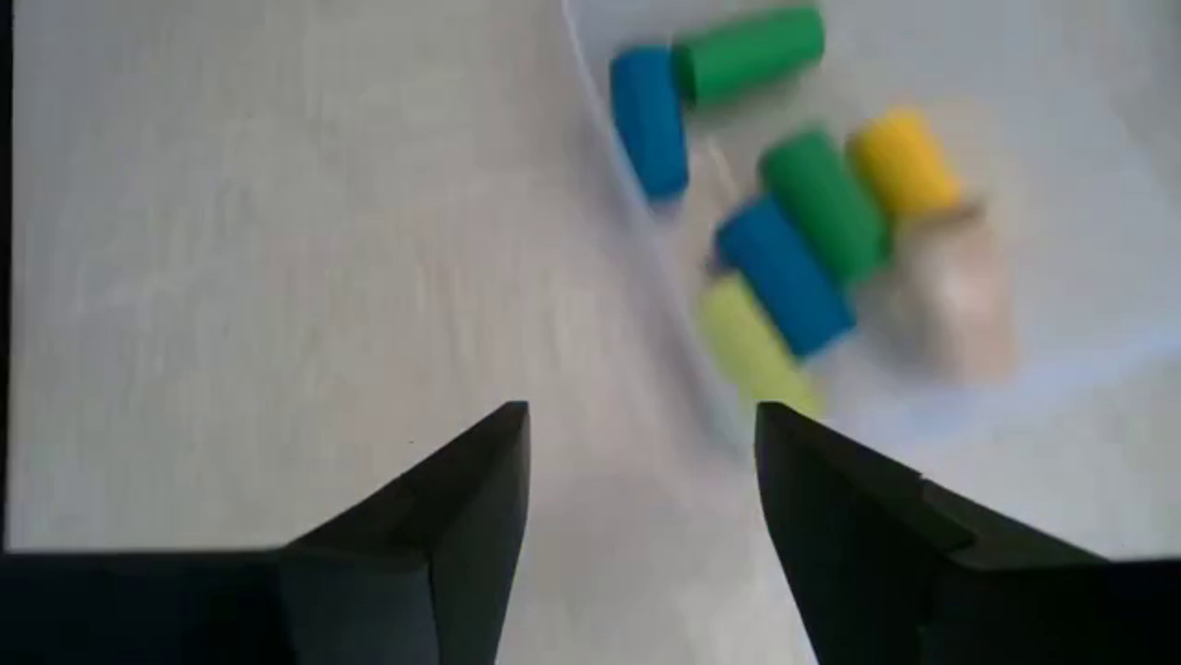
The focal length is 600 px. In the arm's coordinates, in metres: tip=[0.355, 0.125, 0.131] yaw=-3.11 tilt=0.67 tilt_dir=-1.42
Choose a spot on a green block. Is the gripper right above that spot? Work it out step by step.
Green block: at (731, 58)
Where the gripper would land: (647, 482)
Offset right in the picture ≈ 0.039 m
Offset up in the picture ≈ 0.171 m
Picture right, in the arm's axes = (cos(yaw), sin(yaw)) = (cos(-3.11), sin(-3.11)) = (-1.000, -0.032)
Picture up, in the arm's axes = (-sin(yaw), cos(yaw)) = (0.032, -1.000)
Move = offset right × picture right + offset up × picture up = 0.039 × (-1.000, -0.032) + 0.171 × (0.032, -1.000) = (-0.034, -0.172) m
New position = tip + move = (0.355, 0.125) + (-0.034, -0.172) = (0.321, -0.047) m
Distance to move = √((-0.034)² + (-0.172)²) = 0.175 m
Lined up (within 0.02 m)? 0.175 ≥ 0.02, so no
